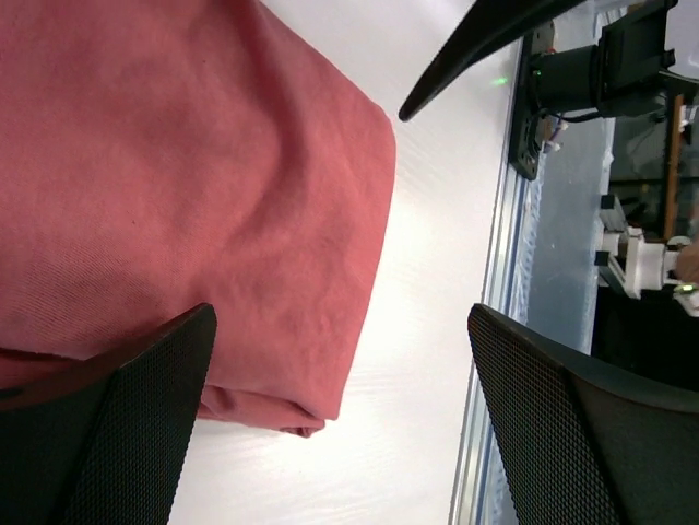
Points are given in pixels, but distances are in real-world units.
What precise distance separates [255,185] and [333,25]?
0.387 feet

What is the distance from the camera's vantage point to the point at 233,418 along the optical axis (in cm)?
17.1

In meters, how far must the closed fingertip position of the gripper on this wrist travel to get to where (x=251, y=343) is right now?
0.043

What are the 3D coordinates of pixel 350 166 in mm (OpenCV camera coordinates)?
(0, -46, 203)

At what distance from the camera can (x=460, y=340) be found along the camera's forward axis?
15.04 inches

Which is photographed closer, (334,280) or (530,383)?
(530,383)

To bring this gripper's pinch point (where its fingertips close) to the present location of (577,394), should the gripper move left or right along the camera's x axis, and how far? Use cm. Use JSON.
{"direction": "right", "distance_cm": 4.8}

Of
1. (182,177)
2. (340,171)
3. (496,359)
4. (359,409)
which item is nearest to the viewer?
(496,359)

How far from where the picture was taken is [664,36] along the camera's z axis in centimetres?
36.6

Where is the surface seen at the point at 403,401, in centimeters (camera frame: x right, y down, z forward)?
(3.9, 10.0, 31.2)

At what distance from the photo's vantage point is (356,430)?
0.269 meters

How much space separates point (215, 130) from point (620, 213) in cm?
96.2

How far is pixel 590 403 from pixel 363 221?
0.493ft

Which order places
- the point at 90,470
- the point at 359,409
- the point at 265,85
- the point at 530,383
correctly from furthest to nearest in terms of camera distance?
the point at 359,409, the point at 265,85, the point at 530,383, the point at 90,470

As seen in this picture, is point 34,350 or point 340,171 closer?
point 34,350

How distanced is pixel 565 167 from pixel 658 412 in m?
0.640

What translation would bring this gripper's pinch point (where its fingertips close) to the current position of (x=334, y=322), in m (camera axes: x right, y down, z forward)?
(-0.004, 0.009, 0.059)

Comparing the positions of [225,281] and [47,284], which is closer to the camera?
[47,284]

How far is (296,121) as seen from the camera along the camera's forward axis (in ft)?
0.586

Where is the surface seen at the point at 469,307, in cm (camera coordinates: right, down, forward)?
(10.9, 3.9, 39.3)

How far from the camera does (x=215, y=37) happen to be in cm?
15.8

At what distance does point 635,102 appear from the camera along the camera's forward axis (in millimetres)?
398

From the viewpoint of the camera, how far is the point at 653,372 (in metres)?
1.105

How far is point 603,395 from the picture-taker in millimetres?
76

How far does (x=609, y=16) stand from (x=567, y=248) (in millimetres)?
462

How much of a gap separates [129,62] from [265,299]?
0.317 feet

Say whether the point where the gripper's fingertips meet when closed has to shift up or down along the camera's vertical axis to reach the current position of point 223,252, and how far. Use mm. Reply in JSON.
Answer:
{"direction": "up", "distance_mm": 23}
